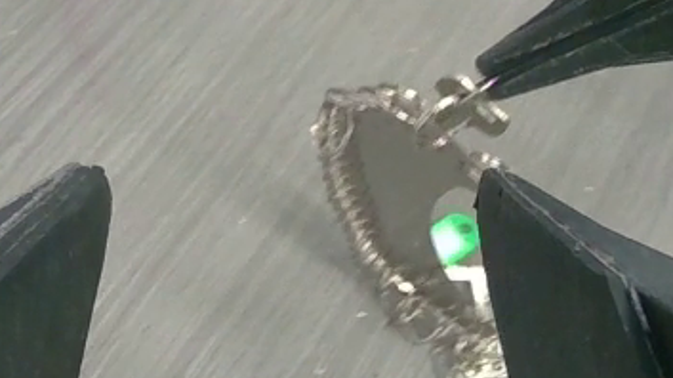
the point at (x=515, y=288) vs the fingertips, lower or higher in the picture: Lower.
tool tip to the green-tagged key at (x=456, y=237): 255mm.
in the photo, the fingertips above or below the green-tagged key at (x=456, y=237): Above.
